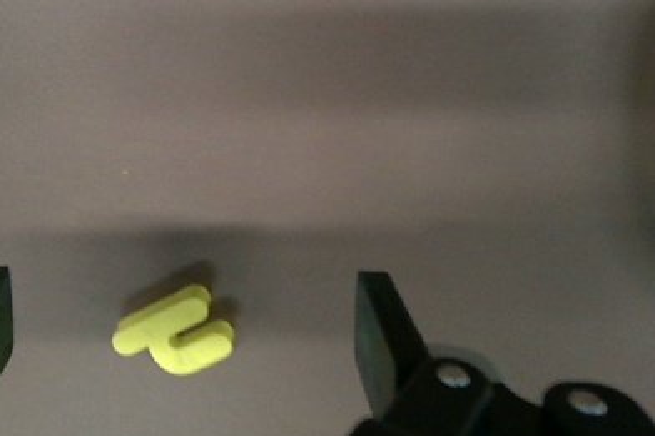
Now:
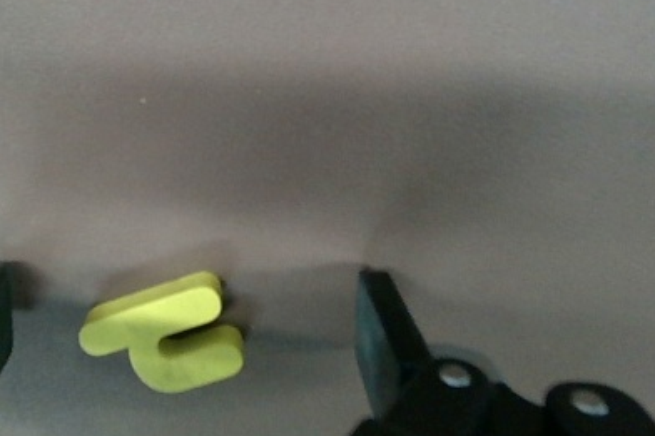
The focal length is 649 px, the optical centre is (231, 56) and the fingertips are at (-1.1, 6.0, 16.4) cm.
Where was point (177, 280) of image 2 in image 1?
[174, 293]
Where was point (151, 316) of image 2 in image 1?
[159, 322]
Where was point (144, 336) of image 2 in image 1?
[157, 336]
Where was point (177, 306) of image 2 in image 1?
[177, 314]
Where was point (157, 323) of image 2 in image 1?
[165, 326]
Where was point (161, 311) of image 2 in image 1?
[166, 318]
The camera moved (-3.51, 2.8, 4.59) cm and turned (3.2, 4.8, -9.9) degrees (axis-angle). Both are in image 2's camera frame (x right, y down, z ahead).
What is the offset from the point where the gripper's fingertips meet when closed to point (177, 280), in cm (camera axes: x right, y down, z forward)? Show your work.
Match in image 1: (174, 293)
Lens distortion: small
Without the rotation = (174, 293) rotated by (-3.2, -4.8, 9.9) degrees = (72, 320)
Shift in x = 72 - 177 = -105 px
Pixels from centre = 72 - 231 = -159 px
Depth = (focal length * move right - pixels from centre * move ahead) / shift = (649 * (-3.51) - (-159) * 4.59) / (-105) = (-2277.99 - (-729.81)) / (-105) = -1548.18 / (-105) = 14.7 cm
Right of the camera = (x - centre x) * depth / focal length = (177 - 231) * 14.7 / 649 = -1.2 cm
Down from the camera = (y - centre y) * depth / focal length = (280 - 56) * 14.7 / 649 = 5.1 cm
From the fingertips = (right, down, depth) - fingertips = (-1.2, 5.1, 14.7) - (-1.1, 6.0, 16.4) = (-0.1, -0.9, -1.7) cm
Would the fingertips close on that exact spot? yes
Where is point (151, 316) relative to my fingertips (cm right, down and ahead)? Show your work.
Match in image 1: (159, 322)
Lens distortion: small
Without the rotation = (159, 322) rotated by (-3.2, -4.8, 9.9) degrees = (51, 348)
Shift in x = 51 - 151 = -100 px
Pixels from centre = 51 - 231 = -180 px
Depth = (focal length * move right - pixels from centre * move ahead) / shift = (649 * (-3.51) - (-180) * 4.59) / (-100) = (-2277.99 - (-826.2)) / (-100) = -1451.79 / (-100) = 14.5 cm
Right of the camera = (x - centre x) * depth / focal length = (151 - 231) * 14.5 / 649 = -1.8 cm
Down from the camera = (y - centre y) * depth / focal length = (316 - 56) * 14.5 / 649 = 5.8 cm
From the fingertips = (right, down, depth) - fingertips = (-1.8, 5.8, 14.5) - (-1.1, 6.0, 16.4) = (-0.7, -0.2, -1.9) cm
Would the fingertips close on that exact spot? yes
